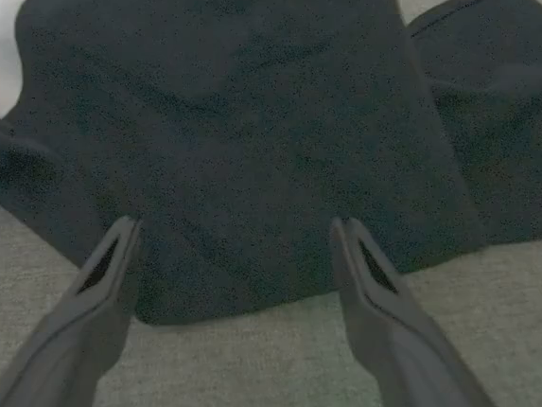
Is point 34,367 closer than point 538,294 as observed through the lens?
Yes

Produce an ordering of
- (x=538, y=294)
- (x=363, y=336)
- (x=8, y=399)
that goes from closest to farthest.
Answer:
(x=8, y=399)
(x=363, y=336)
(x=538, y=294)

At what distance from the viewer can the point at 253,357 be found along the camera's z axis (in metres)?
0.128

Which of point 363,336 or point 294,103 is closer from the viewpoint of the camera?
point 363,336

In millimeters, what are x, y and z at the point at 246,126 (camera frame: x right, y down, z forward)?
(-8, -25, 147)

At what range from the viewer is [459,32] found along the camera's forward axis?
17.2 cm

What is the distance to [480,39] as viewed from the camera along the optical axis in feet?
0.555

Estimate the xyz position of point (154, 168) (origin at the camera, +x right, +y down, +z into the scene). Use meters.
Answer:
(-0.038, -0.012, 0.149)

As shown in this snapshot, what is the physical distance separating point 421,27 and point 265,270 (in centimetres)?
11.3

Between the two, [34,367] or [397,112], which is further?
[397,112]

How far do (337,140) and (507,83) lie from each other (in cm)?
5.9

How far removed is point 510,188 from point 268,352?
0.288 feet

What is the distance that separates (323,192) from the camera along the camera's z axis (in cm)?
14.5

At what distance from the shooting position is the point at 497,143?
5.86 inches

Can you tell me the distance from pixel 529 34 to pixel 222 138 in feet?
0.380

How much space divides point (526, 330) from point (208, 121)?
0.109 metres

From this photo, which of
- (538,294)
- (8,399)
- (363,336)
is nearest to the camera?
(8,399)

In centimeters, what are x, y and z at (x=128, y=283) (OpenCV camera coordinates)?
(-2.8, 1.5, 8.9)

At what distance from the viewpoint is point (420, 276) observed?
13.9 centimetres

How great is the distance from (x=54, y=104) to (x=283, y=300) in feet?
0.336

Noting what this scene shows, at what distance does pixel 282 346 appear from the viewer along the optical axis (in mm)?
130

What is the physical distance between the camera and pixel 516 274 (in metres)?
0.139

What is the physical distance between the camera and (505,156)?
0.148 m
